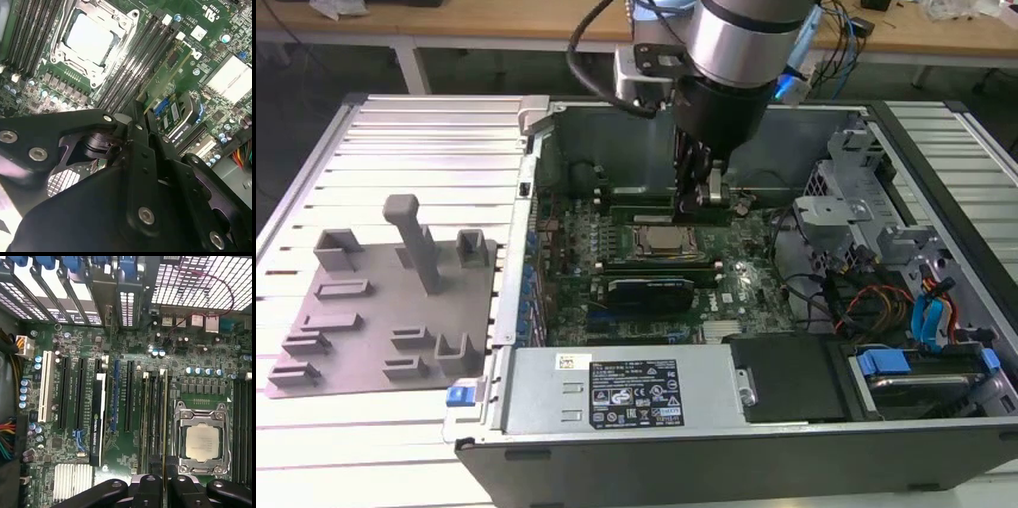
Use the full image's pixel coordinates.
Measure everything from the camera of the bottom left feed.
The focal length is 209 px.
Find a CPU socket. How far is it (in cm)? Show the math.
Pixel: (200, 441)
Endpoints: (201, 409), (201, 474)
Apparent span = 474 - 409 = 65 px
Actual span ≈ 8.4 cm
Distance from the camera = focal length × actual span / apparent span = 209 × 8.4 / 65 = 27.0 cm
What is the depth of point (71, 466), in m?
0.250
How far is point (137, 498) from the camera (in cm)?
9.4
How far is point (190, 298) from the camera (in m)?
0.226
